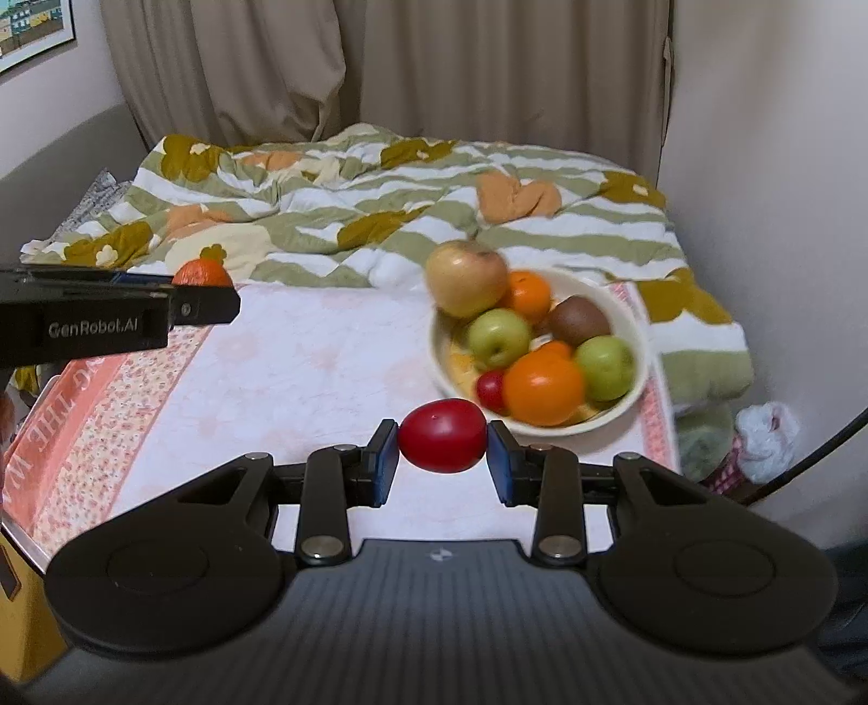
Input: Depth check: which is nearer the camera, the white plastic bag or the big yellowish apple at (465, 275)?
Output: big yellowish apple
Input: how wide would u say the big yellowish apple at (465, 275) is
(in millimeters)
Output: 68
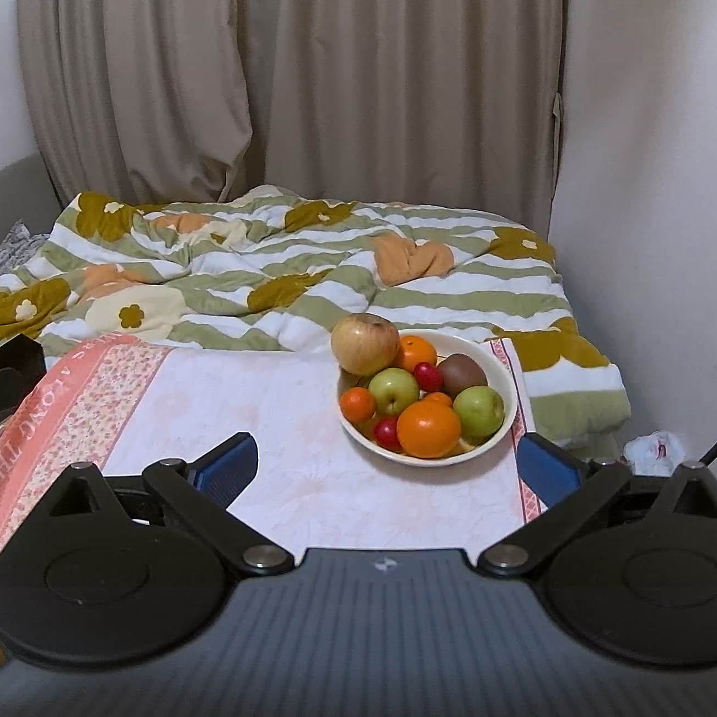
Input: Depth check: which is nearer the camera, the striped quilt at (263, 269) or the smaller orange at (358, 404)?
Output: smaller orange
